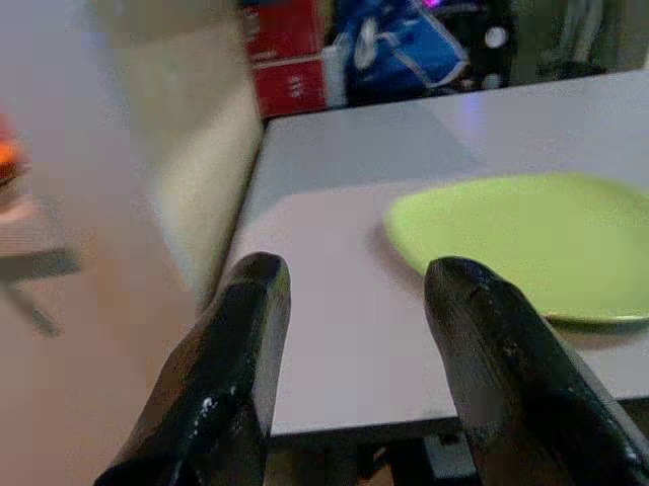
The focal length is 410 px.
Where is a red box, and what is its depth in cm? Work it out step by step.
Location: (289, 85)
Edges: (257, 90), (323, 82)
Apparent size = sqrt((323 - 257)**2 + (90 - 82)**2) = 66 px
Physical size ~ 13.4 cm
Depth = focal length * physical size / apparent size = 410 * 13.4 / 66 = 83.2 cm
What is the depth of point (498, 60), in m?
1.007
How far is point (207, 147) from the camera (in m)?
0.469
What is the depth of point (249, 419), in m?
0.061
